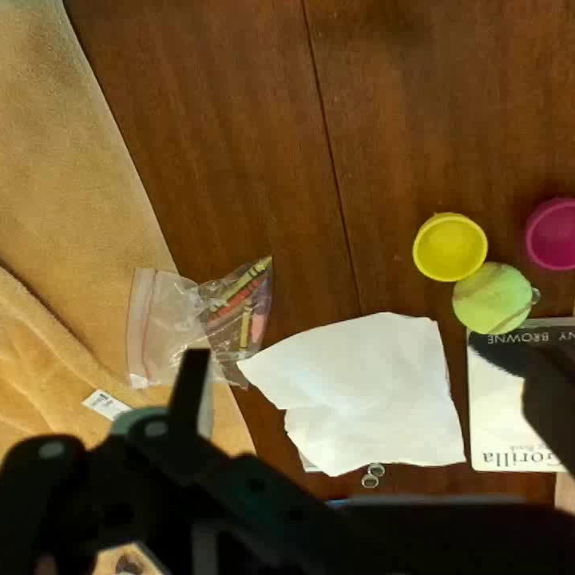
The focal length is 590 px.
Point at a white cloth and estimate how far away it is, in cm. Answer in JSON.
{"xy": [355, 378], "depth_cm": 59.1}
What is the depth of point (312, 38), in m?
0.449
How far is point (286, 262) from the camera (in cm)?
55.0
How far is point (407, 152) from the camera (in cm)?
47.9
